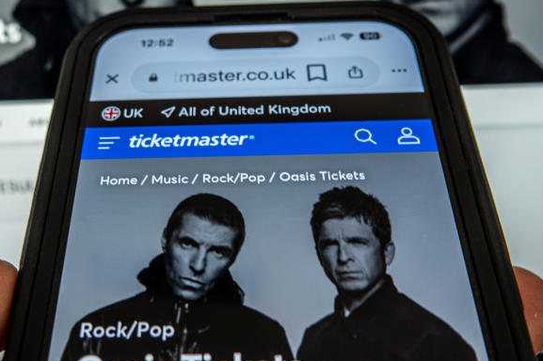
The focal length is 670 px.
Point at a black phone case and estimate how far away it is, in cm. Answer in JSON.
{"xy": [458, 180], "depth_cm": 11.4}
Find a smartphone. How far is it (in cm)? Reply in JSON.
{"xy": [267, 265], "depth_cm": 10.7}
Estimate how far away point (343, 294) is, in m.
0.105
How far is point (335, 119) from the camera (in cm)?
12.2
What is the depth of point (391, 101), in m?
0.124
